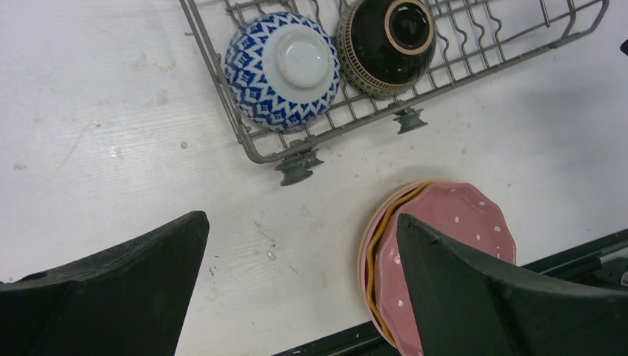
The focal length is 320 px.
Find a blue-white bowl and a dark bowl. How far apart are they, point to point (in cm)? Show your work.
Blue-white bowl: at (282, 64), depth ≈ 27.2 cm
Dark bowl: at (386, 29), depth ≈ 29.8 cm
Gap in the image plane ≈ 10.4 cm
Depth gap = 29.8 - 27.2 = 2.6 cm
Distance = sqrt(gap in the image plane^2 + depth gap^2) = sqrt(10.4^2 + 2.6^2) = 10.7 cm
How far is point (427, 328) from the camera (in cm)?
10.9
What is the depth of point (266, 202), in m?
0.34
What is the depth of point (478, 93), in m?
0.42
